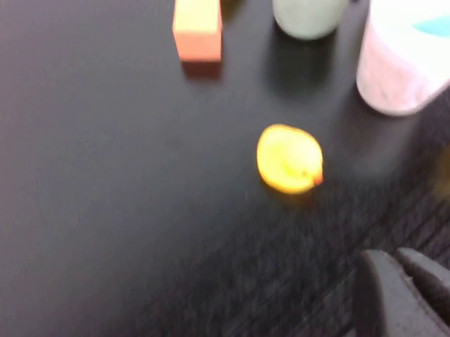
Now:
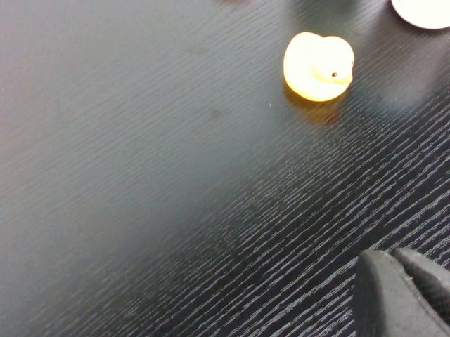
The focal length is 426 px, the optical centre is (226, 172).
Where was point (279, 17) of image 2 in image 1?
[251, 103]
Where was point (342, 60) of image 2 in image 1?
[309, 159]
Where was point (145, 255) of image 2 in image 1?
out of view
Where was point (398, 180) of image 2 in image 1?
hidden
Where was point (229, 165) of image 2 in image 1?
[209, 259]
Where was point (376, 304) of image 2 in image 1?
on the gripper
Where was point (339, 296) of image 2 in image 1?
out of view
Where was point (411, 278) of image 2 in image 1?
on the gripper
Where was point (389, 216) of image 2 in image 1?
hidden
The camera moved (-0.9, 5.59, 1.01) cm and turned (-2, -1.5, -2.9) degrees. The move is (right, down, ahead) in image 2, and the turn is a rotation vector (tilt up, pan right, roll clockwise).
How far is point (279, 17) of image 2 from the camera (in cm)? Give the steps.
Match in image 1: (251, 103)
Lens distortion: small
Corrected for the turn = (251, 103) rotated by (2, 1.5, 2.9) degrees = (266, 89)
Disparity in y = 89 - 17 = 72 px
Pixels from centre = 89 - 172 = -83 px
Depth = (focal length * move down - pixels from centre * move ahead) / disparity = (426 * 5.59 - (-83) * 1.01) / 72 = (2381.34 - (-83.83)) / 72 = 2465.17 / 72 = 34.2 cm
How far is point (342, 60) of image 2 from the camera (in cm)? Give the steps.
Match in image 1: (309, 159)
Lens distortion: small
Corrected for the turn = (309, 159) rotated by (2, 1.5, 2.9) degrees = (322, 149)
Disparity in y = 149 - 60 = 89 px
Pixels from centre = 149 - 172 = -23 px
Depth = (focal length * move down - pixels from centre * move ahead) / disparity = (426 * 5.59 - (-23) * 1.01) / 89 = (2381.34 - (-23.23)) / 89 = 2404.57 / 89 = 27.0 cm
